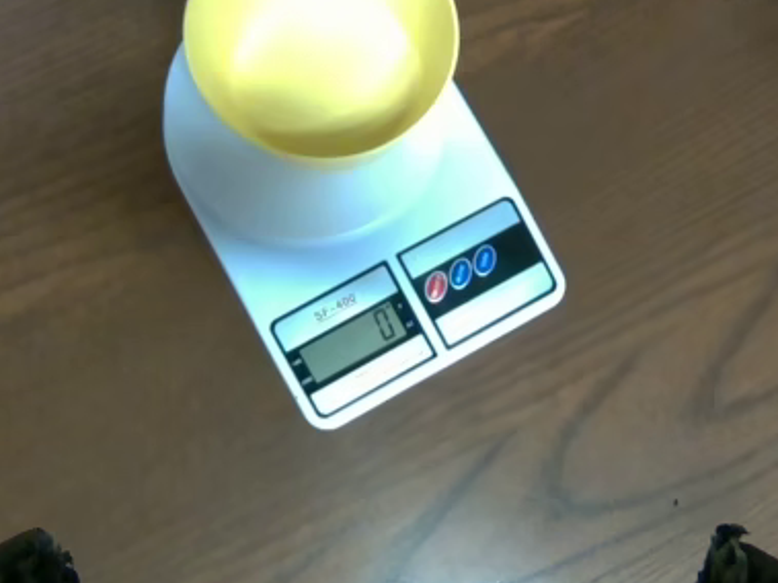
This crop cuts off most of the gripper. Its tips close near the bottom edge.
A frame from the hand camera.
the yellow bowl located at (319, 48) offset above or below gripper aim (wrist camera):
5.9 cm up.
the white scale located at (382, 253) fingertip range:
25.6 cm.
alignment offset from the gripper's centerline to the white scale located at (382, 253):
0.4 cm left / 3.6 cm down.
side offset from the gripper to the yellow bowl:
3.5 cm left.
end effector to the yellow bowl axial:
28.5 cm.
